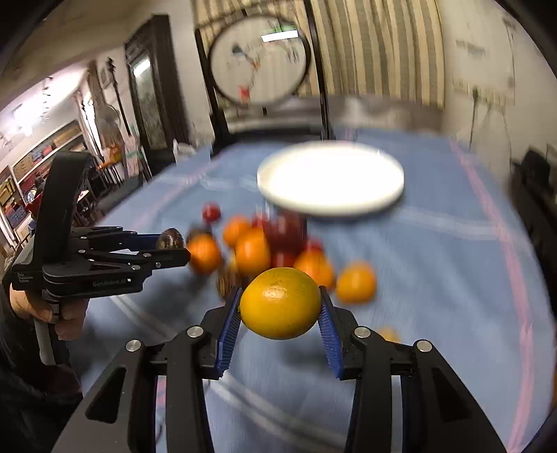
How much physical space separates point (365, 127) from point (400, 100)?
0.503m

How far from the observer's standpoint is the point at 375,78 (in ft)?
2.425

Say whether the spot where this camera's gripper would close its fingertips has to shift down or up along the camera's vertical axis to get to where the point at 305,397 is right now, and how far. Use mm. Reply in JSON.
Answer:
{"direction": "down", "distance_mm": 92}

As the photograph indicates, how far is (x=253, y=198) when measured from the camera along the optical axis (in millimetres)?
372

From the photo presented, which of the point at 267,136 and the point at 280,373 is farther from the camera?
the point at 267,136

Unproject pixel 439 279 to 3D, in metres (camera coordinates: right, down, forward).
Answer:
(0.179, 0.047, 0.189)

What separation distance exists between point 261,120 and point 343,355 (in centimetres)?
142.9

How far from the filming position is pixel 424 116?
2.611ft

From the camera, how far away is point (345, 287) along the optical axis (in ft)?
0.604

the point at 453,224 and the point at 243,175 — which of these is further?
the point at 243,175

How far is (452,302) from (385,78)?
107.3cm

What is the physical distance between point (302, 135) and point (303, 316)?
531 mm

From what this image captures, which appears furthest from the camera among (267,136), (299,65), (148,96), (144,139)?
(144,139)

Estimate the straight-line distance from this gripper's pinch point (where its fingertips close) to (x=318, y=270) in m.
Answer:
0.079

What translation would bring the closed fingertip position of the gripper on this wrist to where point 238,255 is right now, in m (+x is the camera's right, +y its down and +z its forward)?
(-0.043, -0.018, 0.085)

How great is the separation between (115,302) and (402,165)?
1.955 feet

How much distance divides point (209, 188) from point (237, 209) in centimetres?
13.0

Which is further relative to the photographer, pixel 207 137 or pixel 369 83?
pixel 207 137

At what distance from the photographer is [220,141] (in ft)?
2.040

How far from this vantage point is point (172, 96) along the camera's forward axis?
1.263 meters

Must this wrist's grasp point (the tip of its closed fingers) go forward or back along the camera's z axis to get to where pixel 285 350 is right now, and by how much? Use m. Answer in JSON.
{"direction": "forward", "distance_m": 0.042}

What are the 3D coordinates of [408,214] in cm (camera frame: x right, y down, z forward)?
(19.3, -3.4, 28.0)

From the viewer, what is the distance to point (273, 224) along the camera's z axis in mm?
221

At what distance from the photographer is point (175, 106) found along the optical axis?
1328 mm

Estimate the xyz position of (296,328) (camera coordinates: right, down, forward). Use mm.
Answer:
(7, 41, 91)

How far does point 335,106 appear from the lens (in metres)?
1.001

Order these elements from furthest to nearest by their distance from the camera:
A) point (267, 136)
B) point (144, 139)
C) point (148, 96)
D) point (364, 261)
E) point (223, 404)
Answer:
point (144, 139) → point (148, 96) → point (267, 136) → point (364, 261) → point (223, 404)
